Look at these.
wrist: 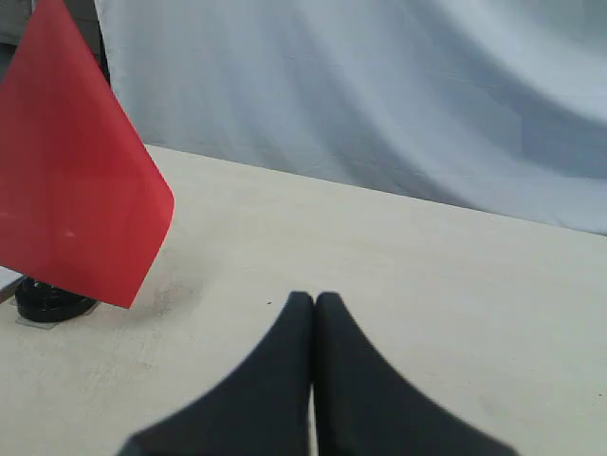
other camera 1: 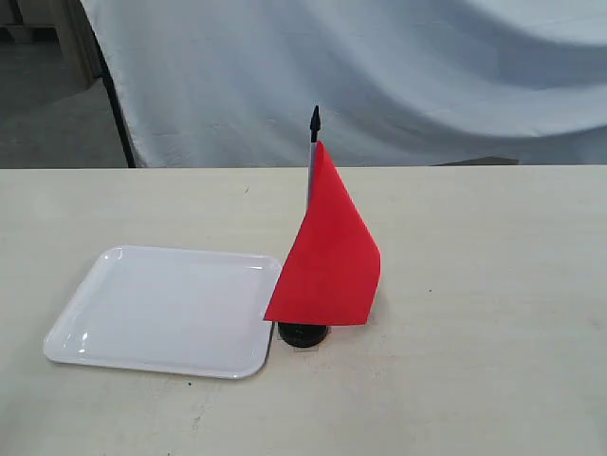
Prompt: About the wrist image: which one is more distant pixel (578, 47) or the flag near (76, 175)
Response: I'd go with pixel (578, 47).

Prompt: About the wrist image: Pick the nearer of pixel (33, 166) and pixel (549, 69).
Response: The nearer one is pixel (33, 166).

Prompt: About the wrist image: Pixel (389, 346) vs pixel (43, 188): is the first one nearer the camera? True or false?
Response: false

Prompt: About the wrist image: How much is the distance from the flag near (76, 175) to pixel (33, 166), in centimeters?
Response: About 2.7 cm.

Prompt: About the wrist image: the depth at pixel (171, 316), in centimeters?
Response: About 42.2 cm.

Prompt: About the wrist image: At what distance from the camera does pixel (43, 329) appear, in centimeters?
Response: Looks like 39.1 cm.

